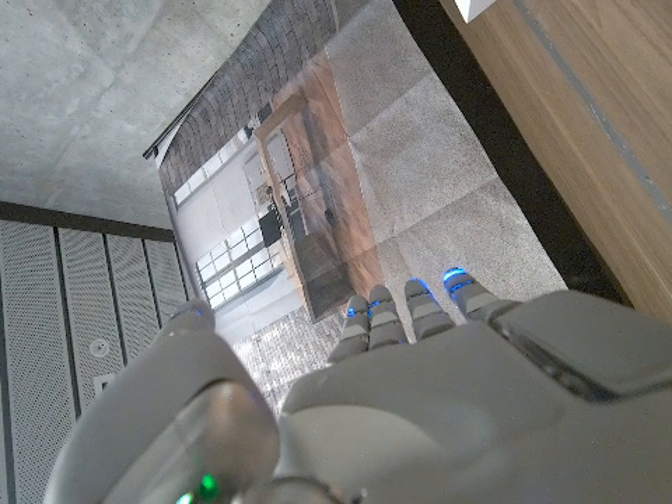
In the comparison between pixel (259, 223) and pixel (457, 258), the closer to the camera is pixel (457, 258).
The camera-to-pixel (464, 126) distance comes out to 59 cm.
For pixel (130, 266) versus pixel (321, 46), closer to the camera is pixel (321, 46).
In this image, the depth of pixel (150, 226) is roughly 167 cm.
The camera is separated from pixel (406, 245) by 61 cm.
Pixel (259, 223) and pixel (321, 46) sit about 41 cm from each other.
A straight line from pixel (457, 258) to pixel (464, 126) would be 22 cm long.
